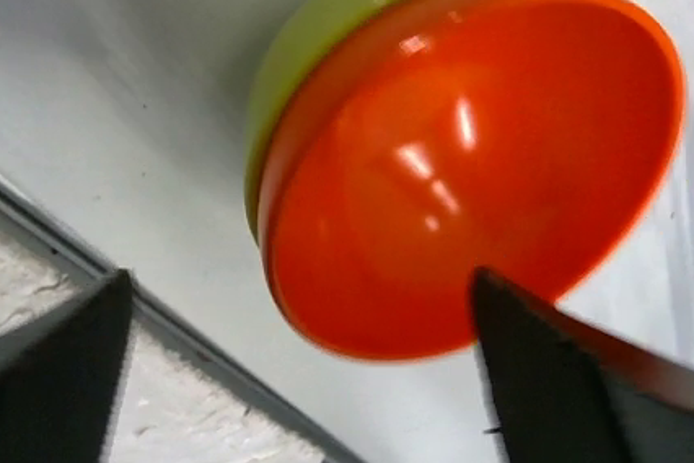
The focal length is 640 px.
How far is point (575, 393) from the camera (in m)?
0.095
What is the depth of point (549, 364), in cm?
10.5
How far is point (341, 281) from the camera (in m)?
0.188
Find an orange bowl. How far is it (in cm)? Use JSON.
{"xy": [492, 123], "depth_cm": 20.0}
